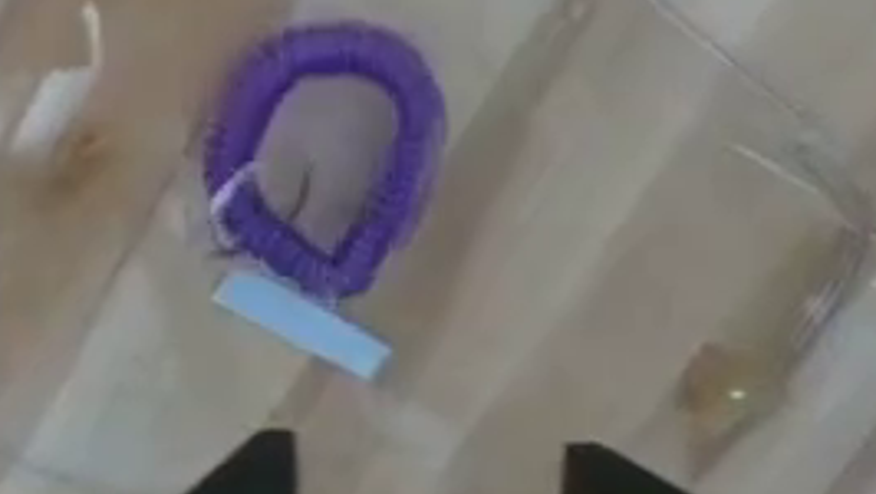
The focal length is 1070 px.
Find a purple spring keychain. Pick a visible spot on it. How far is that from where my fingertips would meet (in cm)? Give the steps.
Where the fingertips would meet: at (447, 486), depth ≈ 11.0 cm
Purple spring keychain: at (327, 47), depth ≈ 19.6 cm
Forward = object depth − fingertip depth = 19.6 − 11.0 = 8.6 cm
Right of the fingertips ≈ -1.4 cm
Down from the fingertips ≈ -6.5 cm
Straight-line distance = √(forward² + right² + down²) = √(8.6² + (-1.4)² + (-6.5)²) = 10.9 cm
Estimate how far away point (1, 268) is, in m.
0.20
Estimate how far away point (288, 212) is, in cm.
20.9
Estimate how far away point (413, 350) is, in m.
0.23
